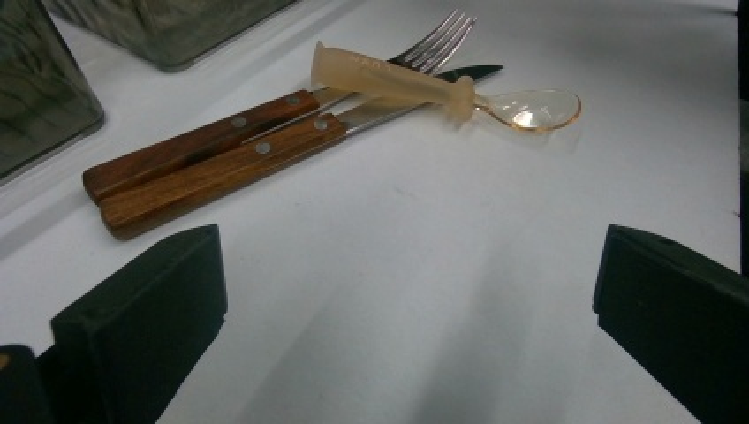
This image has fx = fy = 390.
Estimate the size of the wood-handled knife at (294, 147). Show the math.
True size ≈ 13.5 cm
Edges: (105, 222), (408, 103)
Apparent size = √((408 - 105)² + (222 - 103)²) = 326 px
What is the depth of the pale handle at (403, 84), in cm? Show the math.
True size ≈ 7.6 cm
Edges: (314, 64), (472, 100)
Apparent size = √((472 - 314)² + (100 - 64)²) = 162 px
Depth = focal length × true size / apparent size = 390 × 7.6 / 162 = 18.3 cm
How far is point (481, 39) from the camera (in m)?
0.24
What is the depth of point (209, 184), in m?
0.14
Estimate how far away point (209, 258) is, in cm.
8.0
